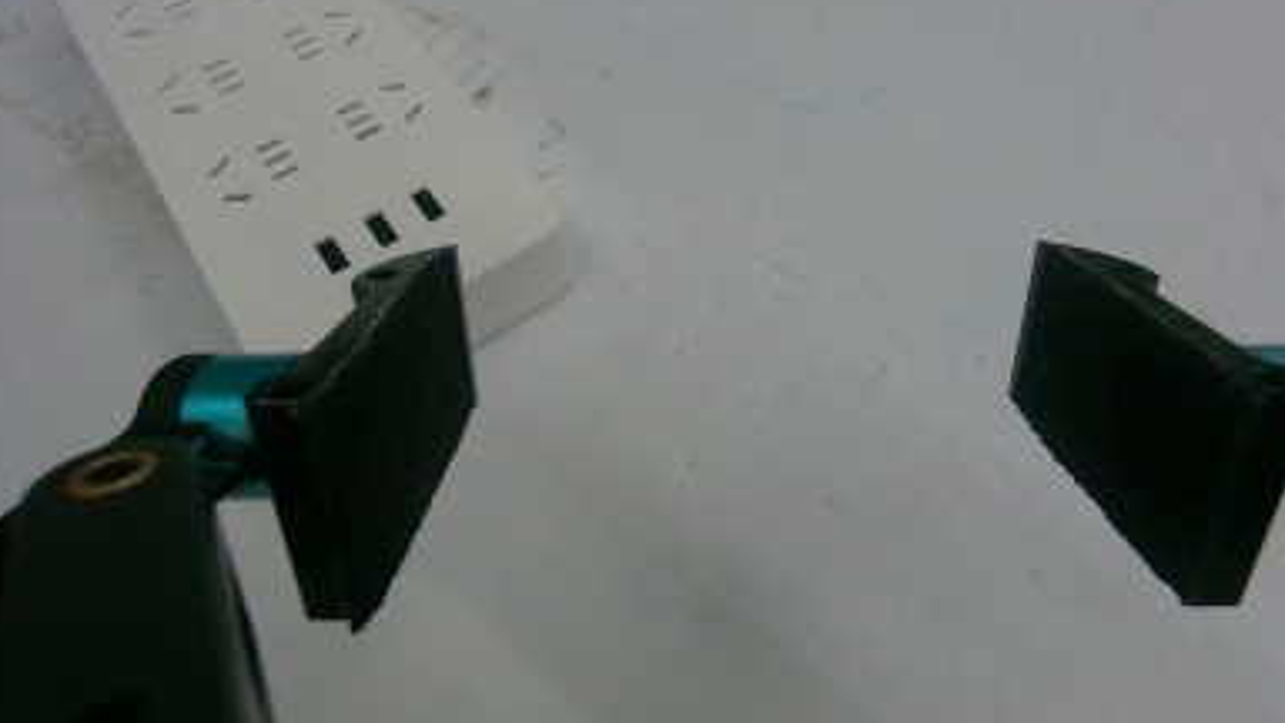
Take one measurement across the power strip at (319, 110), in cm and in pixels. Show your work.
Physical span ≈ 8.4 cm
Edges: (165, 194), (424, 54)
Span in pixels = sqrt((424 - 165)^2 + (194 - 54)^2) = 294 px
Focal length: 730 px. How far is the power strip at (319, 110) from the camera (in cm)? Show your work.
Depth = focal length * physical span / span in pixels = 730 * 8.4 / 294 = 20.9 cm
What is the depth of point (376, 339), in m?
0.082
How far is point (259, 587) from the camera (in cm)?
17.6
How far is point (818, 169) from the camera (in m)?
0.248
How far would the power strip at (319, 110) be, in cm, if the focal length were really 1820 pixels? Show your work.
Depth = focal length * physical span / span in pixels = 1820 * 8.4 / 294 = 52.0 cm
